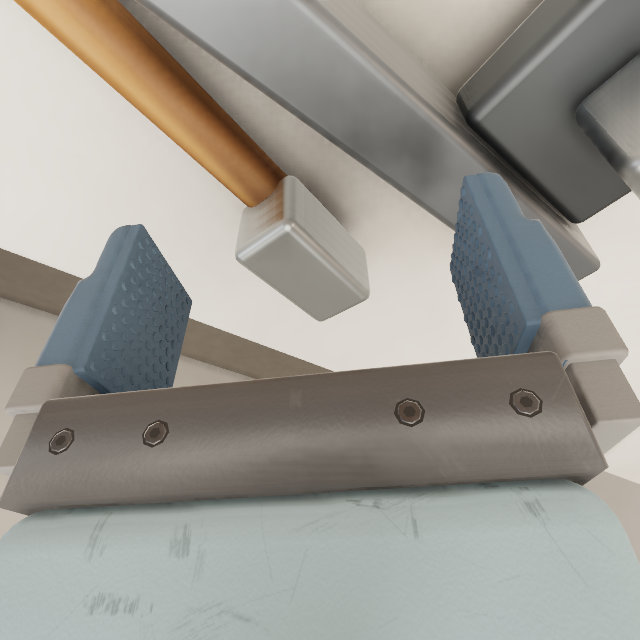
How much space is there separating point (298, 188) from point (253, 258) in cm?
3.8

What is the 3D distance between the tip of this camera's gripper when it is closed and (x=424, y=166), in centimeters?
5.7

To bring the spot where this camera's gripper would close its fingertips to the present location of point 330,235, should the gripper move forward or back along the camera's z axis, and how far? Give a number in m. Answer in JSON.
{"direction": "forward", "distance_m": 0.056}

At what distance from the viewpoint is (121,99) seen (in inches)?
6.99

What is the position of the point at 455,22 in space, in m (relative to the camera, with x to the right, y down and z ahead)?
(0.054, -0.119, 0.156)

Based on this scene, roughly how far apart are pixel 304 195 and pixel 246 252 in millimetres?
38

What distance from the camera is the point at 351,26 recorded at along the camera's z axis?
118 millimetres

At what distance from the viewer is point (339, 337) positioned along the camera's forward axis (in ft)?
1.081

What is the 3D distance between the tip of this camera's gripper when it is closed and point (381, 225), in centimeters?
12.0

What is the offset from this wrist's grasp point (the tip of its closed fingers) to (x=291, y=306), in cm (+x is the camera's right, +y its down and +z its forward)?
(-1.7, 1.4, 16.7)

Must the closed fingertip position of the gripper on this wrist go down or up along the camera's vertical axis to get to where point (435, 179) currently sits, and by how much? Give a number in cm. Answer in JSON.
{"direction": "up", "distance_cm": 3.0}

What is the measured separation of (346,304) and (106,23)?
14.2 cm

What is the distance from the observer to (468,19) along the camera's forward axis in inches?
6.12

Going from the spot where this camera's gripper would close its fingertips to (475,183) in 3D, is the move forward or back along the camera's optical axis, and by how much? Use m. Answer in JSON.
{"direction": "back", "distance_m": 0.024}

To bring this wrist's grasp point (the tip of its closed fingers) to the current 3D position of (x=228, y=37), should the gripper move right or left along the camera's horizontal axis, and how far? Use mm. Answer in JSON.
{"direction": "left", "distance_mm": 22}

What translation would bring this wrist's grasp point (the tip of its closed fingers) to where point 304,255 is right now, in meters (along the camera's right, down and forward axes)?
(-0.003, -0.005, 0.043)

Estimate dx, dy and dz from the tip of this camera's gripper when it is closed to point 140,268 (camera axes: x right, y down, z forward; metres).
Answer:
(-0.049, 0.009, -0.013)

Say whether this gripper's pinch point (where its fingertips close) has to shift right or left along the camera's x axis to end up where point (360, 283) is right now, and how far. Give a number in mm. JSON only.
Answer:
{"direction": "right", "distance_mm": 24}

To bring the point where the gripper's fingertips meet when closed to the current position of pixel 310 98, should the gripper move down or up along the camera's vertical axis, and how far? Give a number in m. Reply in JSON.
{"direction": "up", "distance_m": 0.048}

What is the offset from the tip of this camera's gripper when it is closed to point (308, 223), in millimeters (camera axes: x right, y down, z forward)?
(-1, -18, 42)
